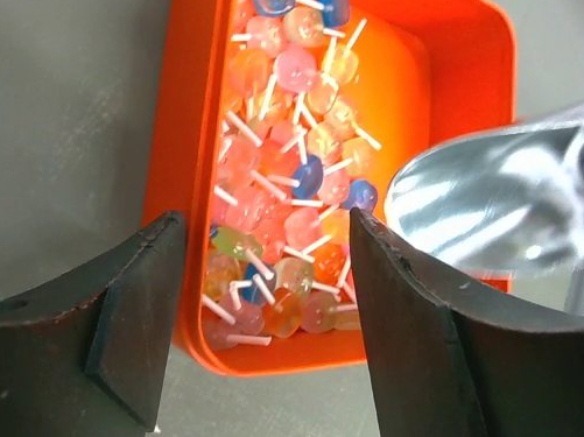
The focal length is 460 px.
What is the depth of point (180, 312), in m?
0.146
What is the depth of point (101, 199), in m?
0.186
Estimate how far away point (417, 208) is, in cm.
15.6
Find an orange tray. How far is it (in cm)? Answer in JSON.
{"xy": [436, 46], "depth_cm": 29.5}
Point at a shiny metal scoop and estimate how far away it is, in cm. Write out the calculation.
Location: (521, 199)
Edge pixels: (503, 129), (527, 273)
Size in pixels = √((527 − 503)² + (273 − 129)²) = 146 px
Real size ≈ 5.1 cm
Distance from the camera = focal length × real size ÷ size in pixels = 460 × 5.1 ÷ 146 = 16.1 cm
